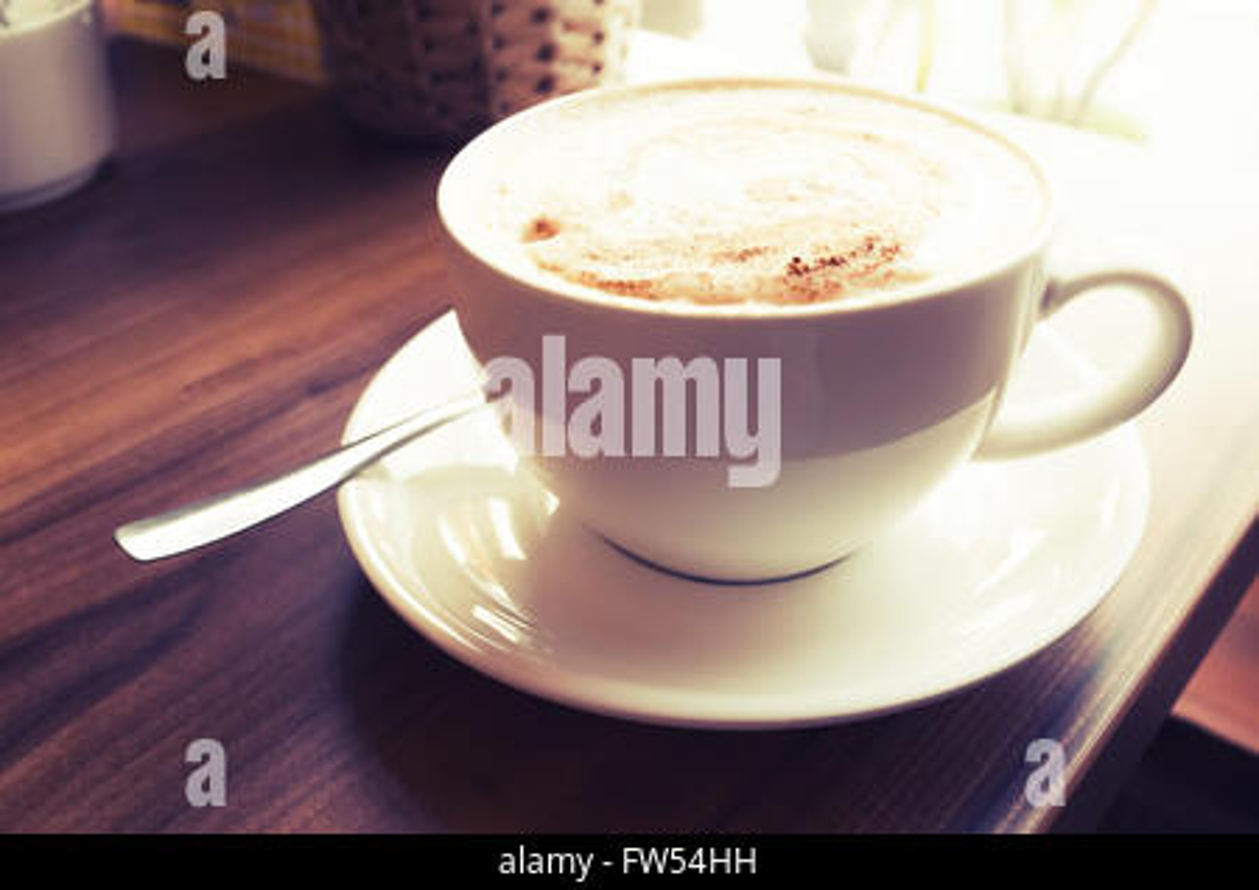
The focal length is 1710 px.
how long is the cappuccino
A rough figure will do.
Around 0.11 m long.
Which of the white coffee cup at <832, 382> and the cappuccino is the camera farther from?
It's the cappuccino.
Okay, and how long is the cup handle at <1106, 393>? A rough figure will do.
It's 0.05 m long.
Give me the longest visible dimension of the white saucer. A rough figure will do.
It's 0.14 m long.
